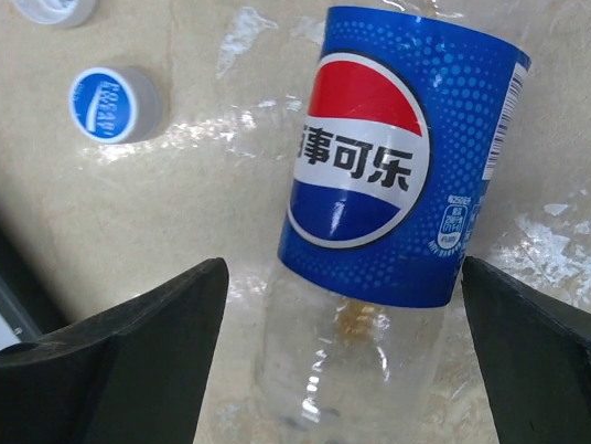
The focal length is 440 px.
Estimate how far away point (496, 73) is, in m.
0.11
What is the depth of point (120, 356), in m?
0.08
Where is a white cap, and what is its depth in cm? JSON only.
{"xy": [114, 102], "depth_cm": 16.4}
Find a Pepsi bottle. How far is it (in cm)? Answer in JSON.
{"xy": [432, 24], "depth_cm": 10.6}
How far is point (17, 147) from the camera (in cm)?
19.0
